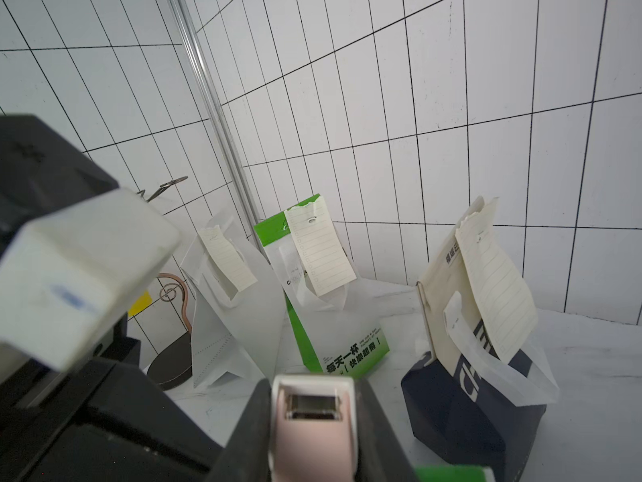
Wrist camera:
Seen from the camera, the spot at pixel (271, 88) lies at a depth of 605 millimetres.
Looking at the spot at pixel (205, 163) and the spot at pixel (54, 50), the camera sits closer to the spot at pixel (54, 50).
The distance of the spot at pixel (465, 70) from the spot at pixel (155, 352) is about 825 millimetres.
As the crow flies, the spot at pixel (271, 88) to the spot at pixel (54, 50) is 409 millimetres.
The spot at pixel (465, 70) is at a depth of 395 millimetres.
Relative to the camera, the spot at pixel (515, 201) sits at a depth of 430 millimetres.
The spot at pixel (155, 352) sits deeper in the scene than the spot at pixel (460, 98), by 239 millimetres.
